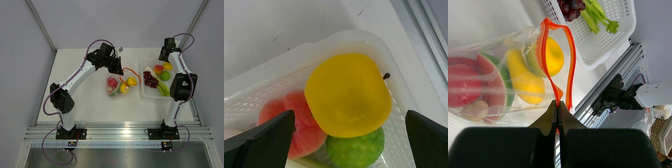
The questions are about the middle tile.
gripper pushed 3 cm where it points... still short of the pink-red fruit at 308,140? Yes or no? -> no
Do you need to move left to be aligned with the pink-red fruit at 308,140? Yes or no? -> yes
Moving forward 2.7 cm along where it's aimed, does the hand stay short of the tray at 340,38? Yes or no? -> yes
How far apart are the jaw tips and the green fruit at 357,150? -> 8.2 cm
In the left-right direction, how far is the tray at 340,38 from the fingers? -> 0.8 cm left
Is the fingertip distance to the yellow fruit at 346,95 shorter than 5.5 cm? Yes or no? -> yes
